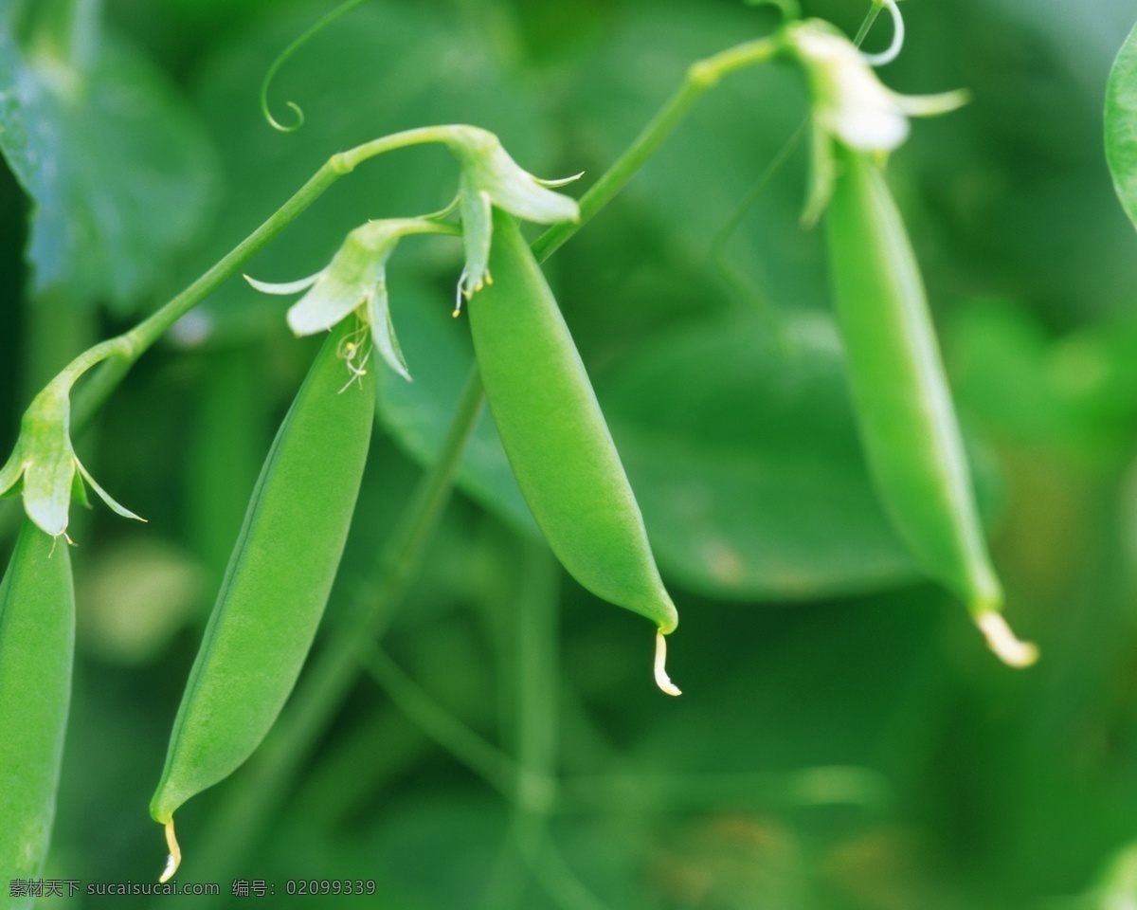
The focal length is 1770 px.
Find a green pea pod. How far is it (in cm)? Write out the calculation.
Location: (273, 579)
Endpoints: (164, 880), (351, 319)
Size in the image = √((351 - 164)² + (880 - 319)²) = 591 px
Actual size ≈ 7.2 cm
Depth = focal length · actual size / size in the image = 1770 · 7.2 / 591 = 21.6 cm
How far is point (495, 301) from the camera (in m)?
0.208
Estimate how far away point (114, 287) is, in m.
0.316
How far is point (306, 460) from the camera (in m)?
0.216
